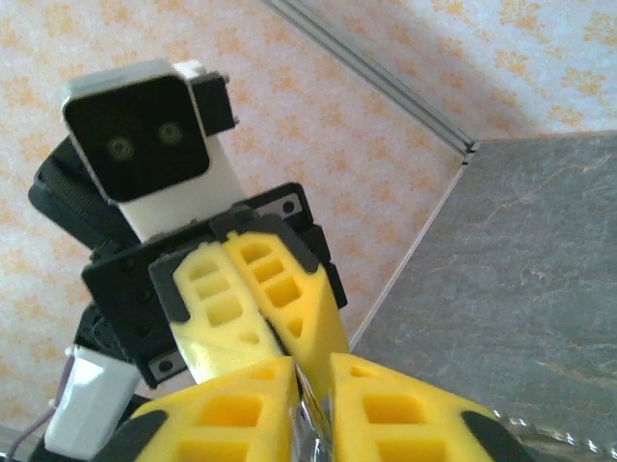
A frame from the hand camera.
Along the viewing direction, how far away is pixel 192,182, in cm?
Depth: 15.4 centimetres.

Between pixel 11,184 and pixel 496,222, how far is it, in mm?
Just about 854 millimetres.

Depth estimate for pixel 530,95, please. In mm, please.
About 560 millimetres from the camera.

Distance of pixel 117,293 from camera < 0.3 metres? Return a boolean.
true

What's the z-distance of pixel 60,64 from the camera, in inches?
Estimated at 25.9 inches.

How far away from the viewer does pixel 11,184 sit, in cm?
Estimated at 67.7 centimetres.

